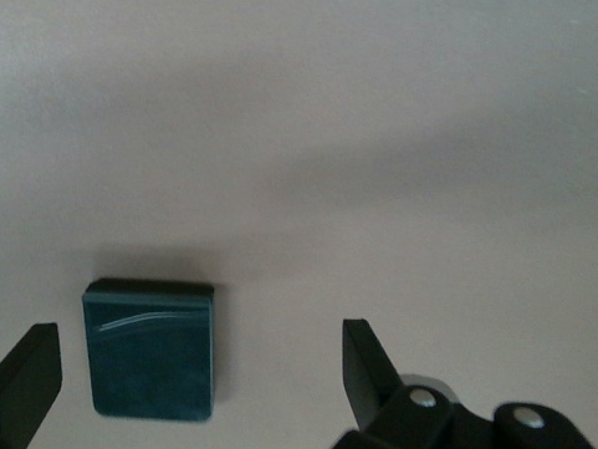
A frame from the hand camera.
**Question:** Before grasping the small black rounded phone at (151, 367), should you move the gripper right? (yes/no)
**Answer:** No.

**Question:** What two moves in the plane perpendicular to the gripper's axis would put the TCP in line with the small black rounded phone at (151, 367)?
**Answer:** You'd move 3.3 cm left and 6.8 cm down.

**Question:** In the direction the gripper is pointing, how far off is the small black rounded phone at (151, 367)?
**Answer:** Still 9.3 cm.

